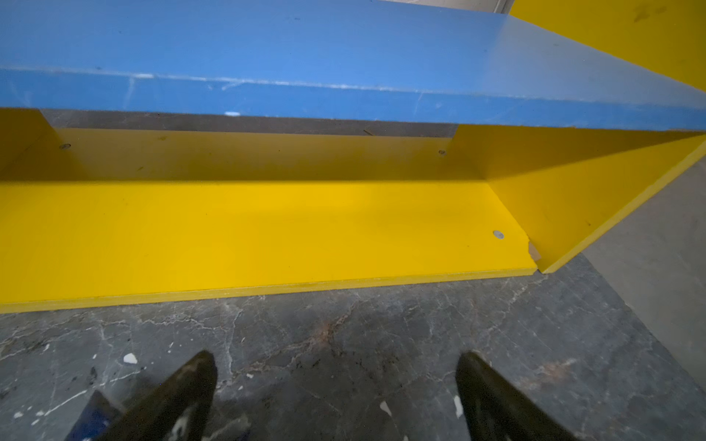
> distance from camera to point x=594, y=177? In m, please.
approximately 0.182 metres
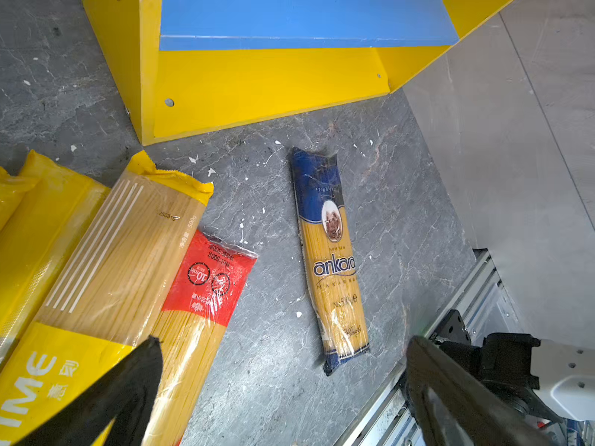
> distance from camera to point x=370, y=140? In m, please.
approximately 0.477 metres
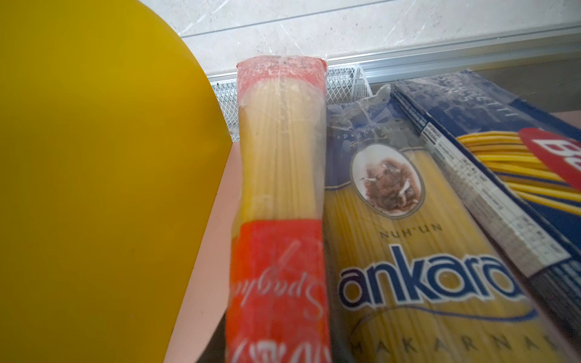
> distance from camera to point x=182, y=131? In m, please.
approximately 0.132 metres
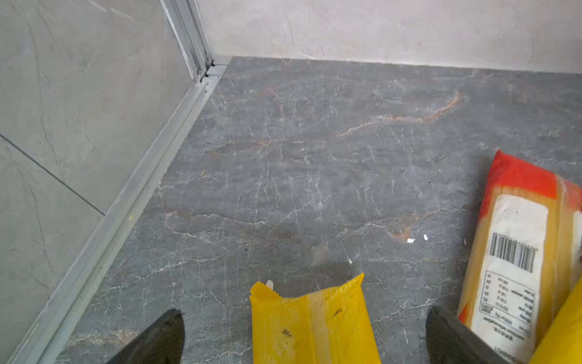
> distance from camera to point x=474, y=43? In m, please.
approximately 0.352 metres
